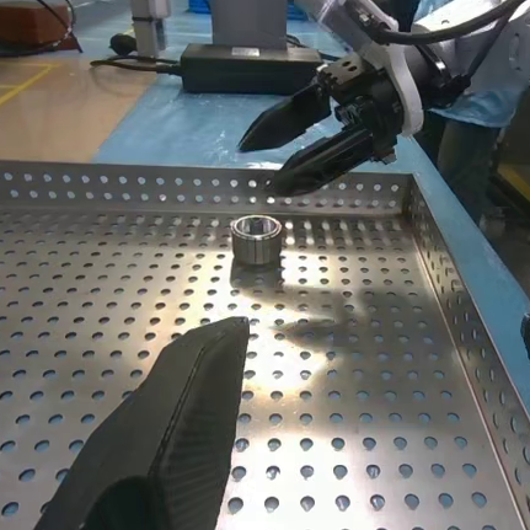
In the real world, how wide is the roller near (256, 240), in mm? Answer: I'd estimate 33 mm.
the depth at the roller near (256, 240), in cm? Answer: 32.5 cm.
